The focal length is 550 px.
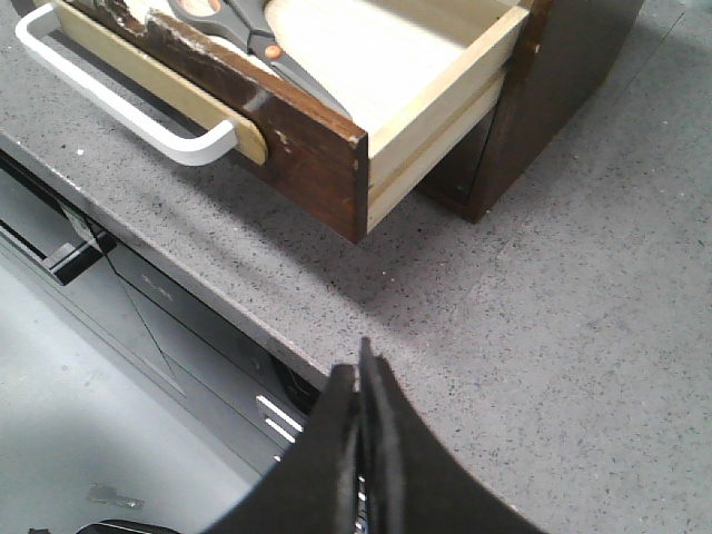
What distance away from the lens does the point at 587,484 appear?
0.329 m

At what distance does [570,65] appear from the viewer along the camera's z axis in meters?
0.390

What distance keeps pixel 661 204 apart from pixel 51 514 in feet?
3.805

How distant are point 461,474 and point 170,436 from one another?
3.931 ft

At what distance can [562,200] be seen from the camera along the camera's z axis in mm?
459

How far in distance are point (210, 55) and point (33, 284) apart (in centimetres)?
129.9

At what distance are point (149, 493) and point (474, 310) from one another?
951mm

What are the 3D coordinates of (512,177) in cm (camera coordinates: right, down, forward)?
(13.1, -6.3, 44.9)

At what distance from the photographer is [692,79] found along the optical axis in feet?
1.839

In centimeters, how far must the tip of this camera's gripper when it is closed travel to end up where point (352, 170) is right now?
14.3

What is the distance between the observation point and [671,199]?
465 millimetres

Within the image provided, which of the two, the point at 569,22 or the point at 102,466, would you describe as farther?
the point at 102,466

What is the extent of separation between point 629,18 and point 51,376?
1259 mm

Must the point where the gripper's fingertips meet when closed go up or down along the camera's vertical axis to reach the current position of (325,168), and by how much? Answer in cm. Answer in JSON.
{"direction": "up", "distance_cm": 7.2}

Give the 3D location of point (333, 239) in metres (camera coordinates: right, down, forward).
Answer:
(-0.015, -0.011, 0.427)

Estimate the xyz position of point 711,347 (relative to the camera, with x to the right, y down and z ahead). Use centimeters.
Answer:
(25.0, 6.5, 38.5)

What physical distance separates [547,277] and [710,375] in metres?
0.122

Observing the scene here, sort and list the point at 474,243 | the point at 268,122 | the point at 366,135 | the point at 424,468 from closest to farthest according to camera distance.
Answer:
1. the point at 424,468
2. the point at 366,135
3. the point at 268,122
4. the point at 474,243

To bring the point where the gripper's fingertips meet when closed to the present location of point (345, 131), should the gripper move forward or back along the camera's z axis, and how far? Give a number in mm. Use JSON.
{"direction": "forward", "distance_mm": 113}

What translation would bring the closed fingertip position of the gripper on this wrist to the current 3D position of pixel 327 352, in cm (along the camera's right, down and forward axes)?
(-2.0, 3.5, 25.8)

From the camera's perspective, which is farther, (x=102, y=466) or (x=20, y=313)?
(x=20, y=313)

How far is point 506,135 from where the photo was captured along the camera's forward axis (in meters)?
0.362

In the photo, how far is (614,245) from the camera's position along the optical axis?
0.434 m

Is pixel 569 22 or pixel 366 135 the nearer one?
pixel 366 135

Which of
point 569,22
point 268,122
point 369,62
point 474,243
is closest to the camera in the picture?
point 268,122

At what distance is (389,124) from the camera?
257mm

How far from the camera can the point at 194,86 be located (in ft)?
0.941
